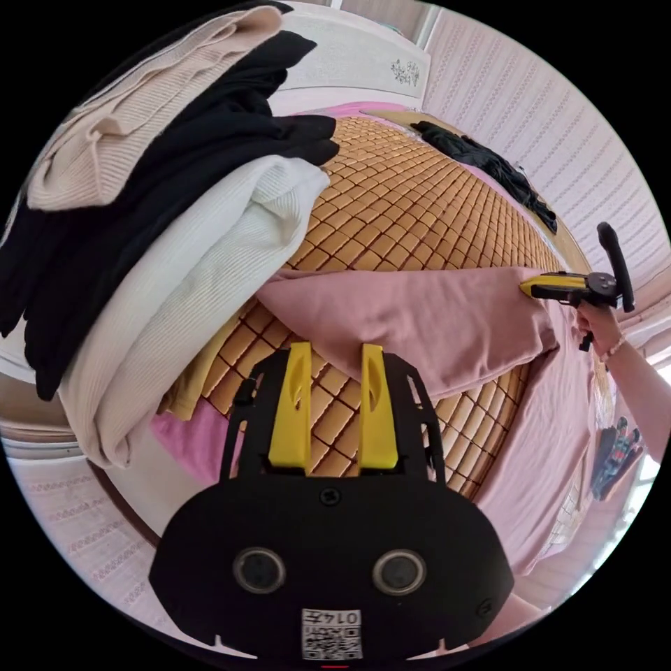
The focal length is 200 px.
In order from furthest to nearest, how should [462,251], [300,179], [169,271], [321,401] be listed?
[462,251]
[321,401]
[300,179]
[169,271]

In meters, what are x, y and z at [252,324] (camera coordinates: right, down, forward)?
(-0.114, -0.024, 0.243)

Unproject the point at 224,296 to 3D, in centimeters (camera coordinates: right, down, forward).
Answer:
(-9.2, -3.8, 14.0)

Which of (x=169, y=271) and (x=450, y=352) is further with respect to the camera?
(x=450, y=352)

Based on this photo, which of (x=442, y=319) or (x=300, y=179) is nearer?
(x=300, y=179)

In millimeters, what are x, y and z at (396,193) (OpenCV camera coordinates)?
(127, -334, 355)

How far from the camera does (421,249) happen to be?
1.036 feet

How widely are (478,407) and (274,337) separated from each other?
0.324m

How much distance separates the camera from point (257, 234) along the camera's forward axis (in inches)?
5.58

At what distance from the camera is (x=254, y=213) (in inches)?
5.26

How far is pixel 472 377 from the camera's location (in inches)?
9.42

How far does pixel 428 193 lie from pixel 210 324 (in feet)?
1.773

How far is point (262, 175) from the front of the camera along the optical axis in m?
0.111

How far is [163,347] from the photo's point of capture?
0.399 ft

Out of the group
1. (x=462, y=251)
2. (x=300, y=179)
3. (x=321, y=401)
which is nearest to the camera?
(x=300, y=179)

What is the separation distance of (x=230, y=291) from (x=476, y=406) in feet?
1.170

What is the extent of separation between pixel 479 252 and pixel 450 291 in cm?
20.7

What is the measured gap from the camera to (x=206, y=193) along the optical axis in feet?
0.334

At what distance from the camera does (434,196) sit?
1.247 ft

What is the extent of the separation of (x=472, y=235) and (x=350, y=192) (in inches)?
11.84

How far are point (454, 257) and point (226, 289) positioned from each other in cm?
38.9

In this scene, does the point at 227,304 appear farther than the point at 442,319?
No

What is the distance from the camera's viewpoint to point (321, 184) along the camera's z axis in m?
0.185
